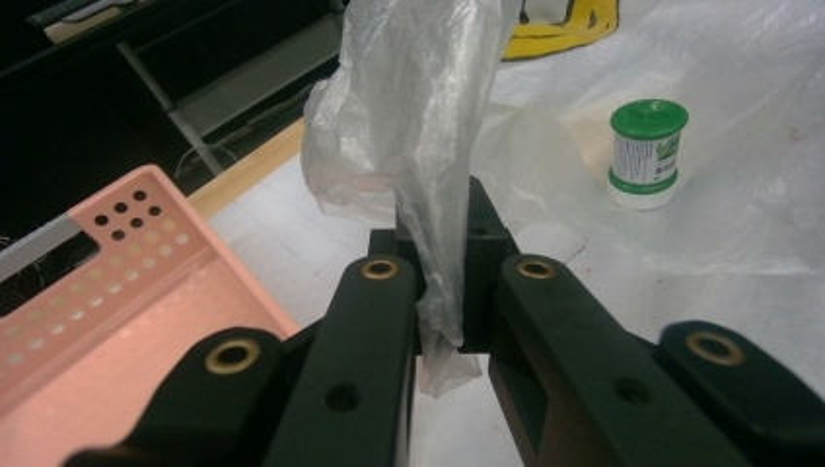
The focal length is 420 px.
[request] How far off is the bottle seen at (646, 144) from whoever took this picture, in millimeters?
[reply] 239 mm
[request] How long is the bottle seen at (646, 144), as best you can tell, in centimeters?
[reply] 6.4 cm
